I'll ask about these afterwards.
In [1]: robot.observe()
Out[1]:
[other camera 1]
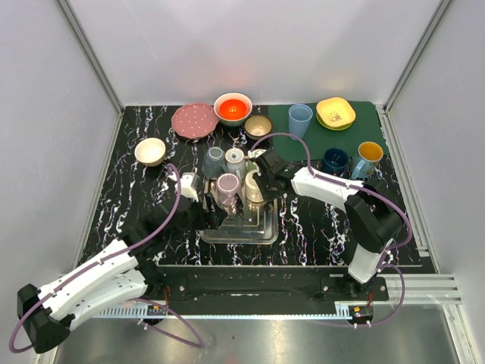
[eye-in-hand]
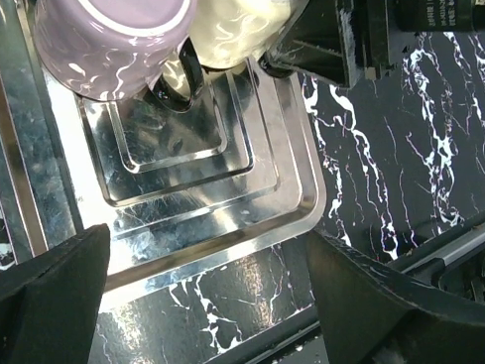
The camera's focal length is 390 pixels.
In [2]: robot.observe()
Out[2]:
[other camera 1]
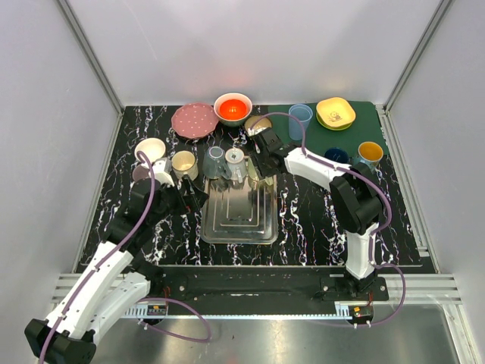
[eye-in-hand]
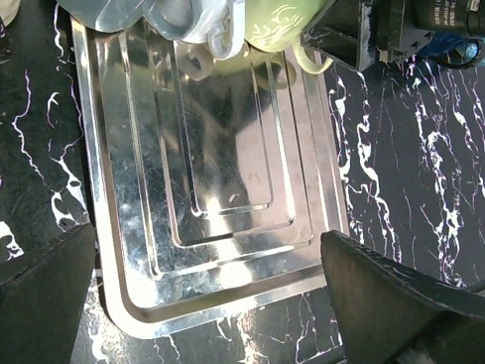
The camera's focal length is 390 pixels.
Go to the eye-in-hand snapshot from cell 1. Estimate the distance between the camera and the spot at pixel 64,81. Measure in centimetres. Maybe 25.3 cm.
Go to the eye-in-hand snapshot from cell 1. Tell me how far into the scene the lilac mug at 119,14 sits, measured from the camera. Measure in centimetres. That's 19.8 cm.
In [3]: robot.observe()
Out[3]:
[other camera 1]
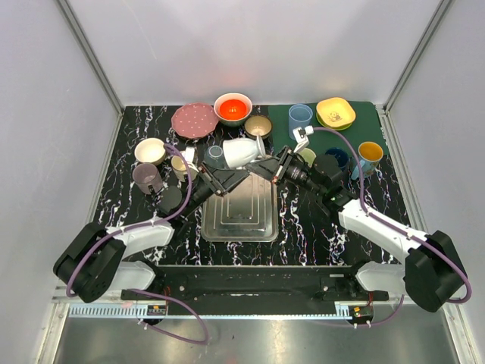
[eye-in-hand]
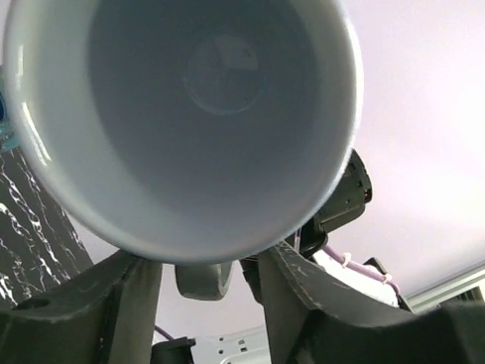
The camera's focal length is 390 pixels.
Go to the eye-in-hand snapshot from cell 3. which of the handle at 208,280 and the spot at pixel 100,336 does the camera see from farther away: The handle at 208,280, by depth.
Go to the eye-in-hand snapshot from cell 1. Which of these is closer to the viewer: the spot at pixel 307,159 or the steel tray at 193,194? Going with the steel tray at 193,194.
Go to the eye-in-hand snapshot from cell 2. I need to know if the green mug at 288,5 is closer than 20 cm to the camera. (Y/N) N
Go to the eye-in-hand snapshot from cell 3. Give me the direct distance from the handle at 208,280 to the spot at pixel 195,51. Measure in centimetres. approx 6.9 cm
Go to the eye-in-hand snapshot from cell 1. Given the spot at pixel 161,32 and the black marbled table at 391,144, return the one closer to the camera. It's the spot at pixel 161,32.
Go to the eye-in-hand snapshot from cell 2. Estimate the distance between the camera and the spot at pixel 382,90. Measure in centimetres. Around 49.6 cm.
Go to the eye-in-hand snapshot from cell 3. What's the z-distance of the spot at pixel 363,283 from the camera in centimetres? Maybe 44.3 cm.
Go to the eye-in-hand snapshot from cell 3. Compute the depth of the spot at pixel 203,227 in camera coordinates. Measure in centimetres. That's 9.5 cm.
